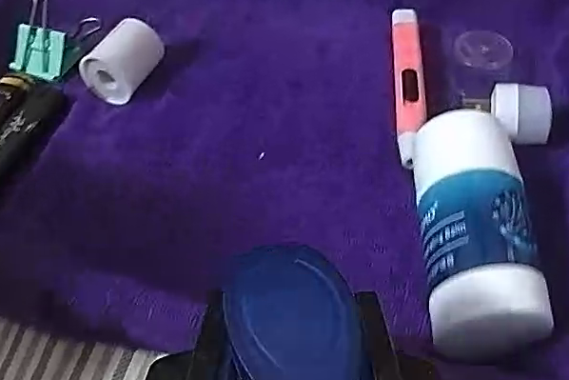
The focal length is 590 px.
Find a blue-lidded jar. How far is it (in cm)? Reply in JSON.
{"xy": [290, 310], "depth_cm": 9.7}
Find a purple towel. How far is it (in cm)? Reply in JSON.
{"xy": [259, 133], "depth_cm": 24.6}
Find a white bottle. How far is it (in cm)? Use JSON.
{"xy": [491, 305], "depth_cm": 14.6}
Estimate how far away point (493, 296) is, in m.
0.15
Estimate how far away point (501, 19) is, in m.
0.26
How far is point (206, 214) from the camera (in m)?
0.22
